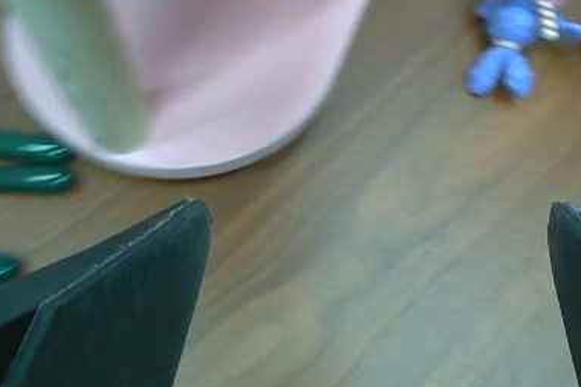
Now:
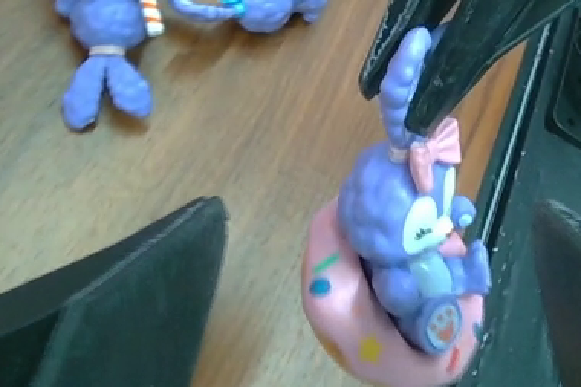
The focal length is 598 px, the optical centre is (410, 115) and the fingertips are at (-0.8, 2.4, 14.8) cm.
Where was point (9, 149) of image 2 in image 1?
[433, 96]
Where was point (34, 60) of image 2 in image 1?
[457, 42]
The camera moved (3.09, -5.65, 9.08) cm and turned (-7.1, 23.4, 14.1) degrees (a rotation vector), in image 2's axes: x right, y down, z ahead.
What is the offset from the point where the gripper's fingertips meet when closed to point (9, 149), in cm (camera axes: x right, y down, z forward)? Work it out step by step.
In image 1: (433, 96)
Lens distortion: small
With the camera's turn undone = (433, 96) rotated by (7.1, -23.4, -14.1) degrees = (163, 43)
Disparity in x = 163 − 9 = 154 px
Pixels from centre = 163 − 410 = -247 px
Depth = (focal length × move right − pixels from centre × move ahead) ÷ disparity = (598 × 3.09 − (-247) × 9.08) ÷ 154 = (1847.82 − (-2242.76)) ÷ 154 = 4090.58 ÷ 154 = 26.6 cm
Right of the camera ≈ -18.1 cm
Down from the camera ≈ 1.5 cm
Offset = (right, down, depth) − fingertips = (-18.1, 1.5, 26.6) − (-0.8, 2.4, 14.8) = (-17.3, -0.9, 11.8) cm
Between the fingers? no
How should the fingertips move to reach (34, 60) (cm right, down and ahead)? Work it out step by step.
In image 1: (457, 42)
Lens distortion: small
With the camera's turn undone = (457, 42) rotated by (7.1, -23.4, -14.1) degrees = (174, -20)
Disparity in x = 174 − 34 = 140 px
Pixels from centre = 174 − 410 = -236 px
Depth = (focal length × move right − pixels from centre × move ahead) ÷ disparity = (598 × 3.09 − (-236) × 9.08) ÷ 140 = (1847.82 − (-2142.88)) ÷ 140 = 3990.7 ÷ 140 = 28.5 cm
Right of the camera ≈ -18.2 cm
Down from the camera ≈ -2.6 cm
Offset = (right, down, depth) − fingertips = (-18.2, -2.6, 28.5) − (-0.8, 2.4, 14.8) = (-17.4, -5.0, 13.7) cm
Between the fingers? no
